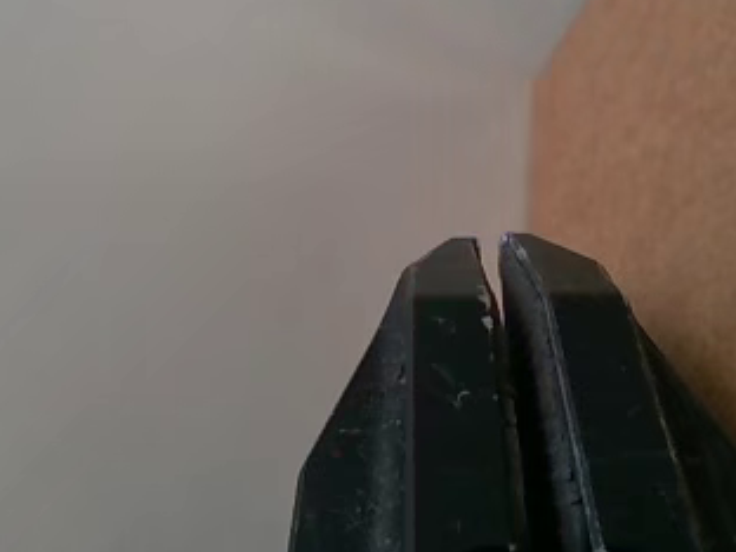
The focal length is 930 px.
1. In terms of distance from the camera, by what margin does point (673, 255) exceed point (675, 395)?
1: 6.4 centimeters 2: 10.1 centimeters 3: 4.1 centimeters 4: 2.6 centimeters
4
2. what is distance of point (557, 503) to the camera
1: 6.4 centimeters 2: 1.5 centimeters 3: 13.4 centimeters 4: 3.1 centimeters
1
3. Which is the closer of the two, point (692, 46) or point (548, 90)?
1: point (548, 90) 2: point (692, 46)
2
4. Along the viewing direction, how far away is point (380, 510)?
1: 6.5 centimeters 2: 2.9 centimeters 3: 4.3 centimeters
1
5. From the viewpoint of this shot, is point (338, 541) under 3 centimeters away?
1: No 2: Yes
1
6. Quick check: how far is point (548, 90) from point (380, 510)?
1: 9.8 centimeters 2: 42.2 centimeters 3: 4.7 centimeters 4: 20.3 centimeters
1
